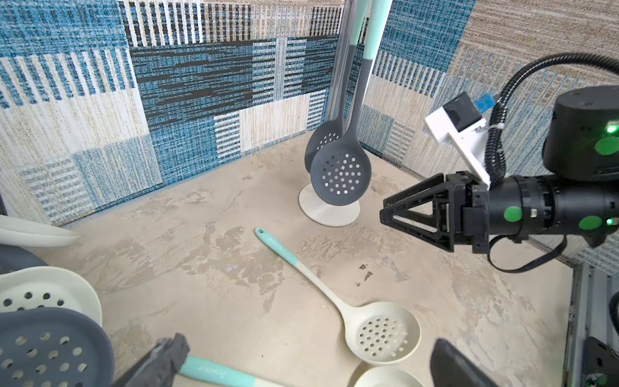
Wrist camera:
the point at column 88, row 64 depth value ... 408mm
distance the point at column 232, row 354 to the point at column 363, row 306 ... 206mm
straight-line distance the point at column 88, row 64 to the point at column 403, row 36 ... 668mm
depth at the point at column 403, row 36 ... 685mm
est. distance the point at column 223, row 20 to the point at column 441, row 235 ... 535mm
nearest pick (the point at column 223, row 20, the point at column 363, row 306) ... the point at column 363, row 306
